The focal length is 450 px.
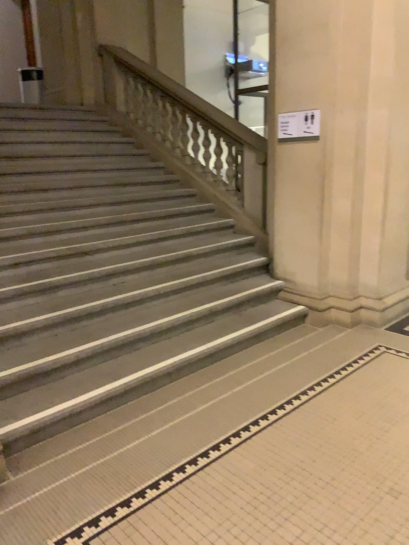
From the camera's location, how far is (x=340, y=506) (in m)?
1.96

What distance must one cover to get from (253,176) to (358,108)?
147cm

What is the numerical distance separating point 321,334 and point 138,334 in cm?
156

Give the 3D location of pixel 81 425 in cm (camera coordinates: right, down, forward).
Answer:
(-70, 91, 258)

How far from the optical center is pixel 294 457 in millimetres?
2279

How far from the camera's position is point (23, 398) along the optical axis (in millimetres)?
2588

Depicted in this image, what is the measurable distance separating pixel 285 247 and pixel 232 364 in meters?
1.37

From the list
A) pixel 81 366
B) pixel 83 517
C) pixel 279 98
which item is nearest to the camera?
pixel 83 517

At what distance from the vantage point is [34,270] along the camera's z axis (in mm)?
3516

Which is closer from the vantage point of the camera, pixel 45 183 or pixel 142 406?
pixel 142 406

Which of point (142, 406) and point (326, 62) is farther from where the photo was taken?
point (326, 62)

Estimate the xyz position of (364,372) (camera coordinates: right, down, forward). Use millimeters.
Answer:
(1115, 737, 3143)

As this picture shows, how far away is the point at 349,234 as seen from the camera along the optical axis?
12.8 feet

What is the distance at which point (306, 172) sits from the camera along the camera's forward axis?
12.7ft

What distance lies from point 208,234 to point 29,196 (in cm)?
178

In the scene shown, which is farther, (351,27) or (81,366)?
(351,27)

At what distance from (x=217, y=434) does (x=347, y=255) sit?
2141 millimetres

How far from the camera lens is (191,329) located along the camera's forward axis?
11.4 ft

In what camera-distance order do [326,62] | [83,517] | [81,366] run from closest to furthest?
1. [83,517]
2. [81,366]
3. [326,62]

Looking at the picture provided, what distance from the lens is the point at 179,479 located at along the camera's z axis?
2141 millimetres

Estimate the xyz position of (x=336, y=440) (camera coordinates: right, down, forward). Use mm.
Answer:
(706, 926, 2404)

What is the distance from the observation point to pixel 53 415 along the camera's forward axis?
250cm

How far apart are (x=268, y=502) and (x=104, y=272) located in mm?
2308
